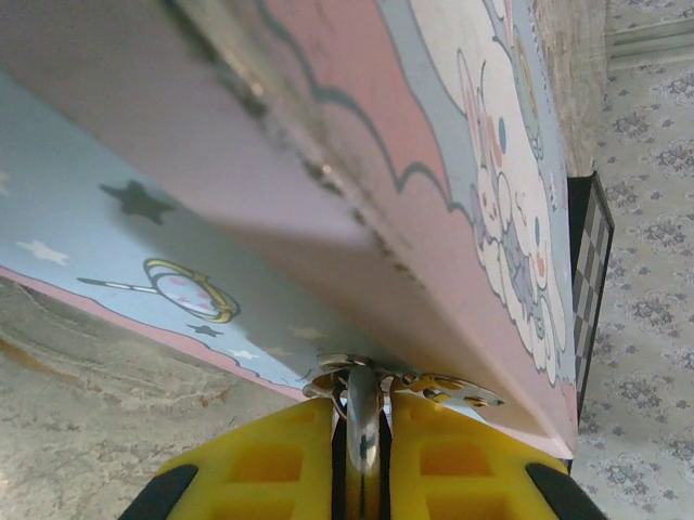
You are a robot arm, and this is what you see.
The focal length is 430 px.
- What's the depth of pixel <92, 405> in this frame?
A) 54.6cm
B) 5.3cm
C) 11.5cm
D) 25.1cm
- C
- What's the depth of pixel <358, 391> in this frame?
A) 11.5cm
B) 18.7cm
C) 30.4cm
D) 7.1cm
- D
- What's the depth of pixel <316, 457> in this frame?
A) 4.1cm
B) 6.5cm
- B
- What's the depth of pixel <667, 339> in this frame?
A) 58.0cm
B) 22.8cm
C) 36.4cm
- A
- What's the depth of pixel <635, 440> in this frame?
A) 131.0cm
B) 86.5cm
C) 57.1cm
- C
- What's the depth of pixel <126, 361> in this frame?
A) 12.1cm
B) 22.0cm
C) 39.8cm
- A
